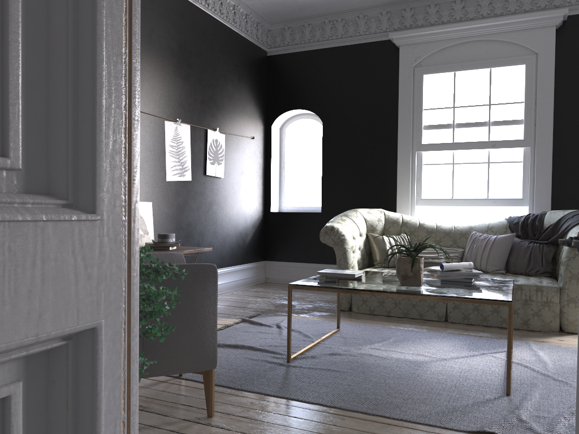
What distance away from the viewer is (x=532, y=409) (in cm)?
272

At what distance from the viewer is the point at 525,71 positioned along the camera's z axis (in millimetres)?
6080

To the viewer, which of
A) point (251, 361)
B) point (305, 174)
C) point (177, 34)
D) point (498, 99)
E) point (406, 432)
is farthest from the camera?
point (305, 174)

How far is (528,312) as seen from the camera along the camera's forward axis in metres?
4.68

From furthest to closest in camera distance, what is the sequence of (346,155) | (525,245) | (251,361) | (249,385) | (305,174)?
(305,174) > (346,155) > (525,245) > (251,361) > (249,385)

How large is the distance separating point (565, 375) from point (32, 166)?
3584 millimetres

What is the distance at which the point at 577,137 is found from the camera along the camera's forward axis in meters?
5.96

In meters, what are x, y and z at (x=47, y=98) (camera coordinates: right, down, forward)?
(-0.35, -0.19, 0.73)

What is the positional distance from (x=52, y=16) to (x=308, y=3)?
668 cm

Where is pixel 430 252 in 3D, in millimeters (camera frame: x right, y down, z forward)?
(1583, 284, 5627)

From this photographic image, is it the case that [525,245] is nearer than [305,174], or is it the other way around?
[525,245]

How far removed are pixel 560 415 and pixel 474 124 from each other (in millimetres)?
4492

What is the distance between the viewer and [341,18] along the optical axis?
278 inches

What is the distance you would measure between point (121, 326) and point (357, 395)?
235 centimetres

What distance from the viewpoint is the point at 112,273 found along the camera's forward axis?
80cm

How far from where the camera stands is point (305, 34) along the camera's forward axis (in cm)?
731

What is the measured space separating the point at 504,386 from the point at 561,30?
4835 mm

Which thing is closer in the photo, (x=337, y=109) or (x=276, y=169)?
(x=337, y=109)

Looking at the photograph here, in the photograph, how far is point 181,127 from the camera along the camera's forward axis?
227 inches

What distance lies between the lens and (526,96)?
6.08 m

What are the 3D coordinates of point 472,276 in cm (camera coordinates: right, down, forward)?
(135, 37, 370)

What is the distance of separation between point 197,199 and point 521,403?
4.28 metres

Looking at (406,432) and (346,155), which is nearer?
(406,432)
